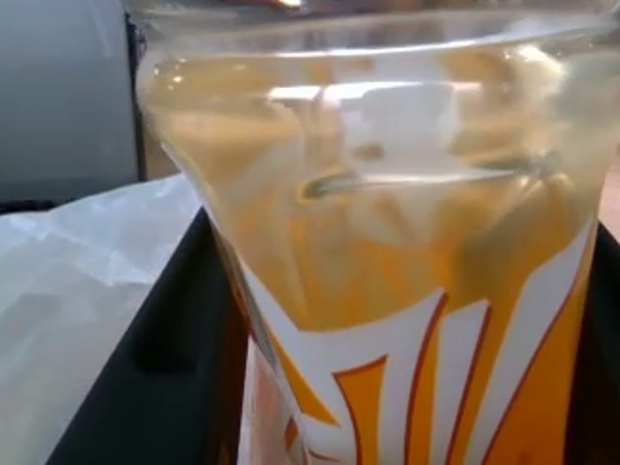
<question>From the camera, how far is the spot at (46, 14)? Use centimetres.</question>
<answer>45.7 centimetres</answer>
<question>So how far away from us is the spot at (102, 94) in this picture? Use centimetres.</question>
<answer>45.7 centimetres</answer>
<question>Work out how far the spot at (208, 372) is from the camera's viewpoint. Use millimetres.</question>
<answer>83 millimetres</answer>
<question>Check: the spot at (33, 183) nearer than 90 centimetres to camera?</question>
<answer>yes</answer>
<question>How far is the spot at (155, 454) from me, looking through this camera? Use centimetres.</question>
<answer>7.1 centimetres</answer>
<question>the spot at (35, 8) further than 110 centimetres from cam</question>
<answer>no</answer>
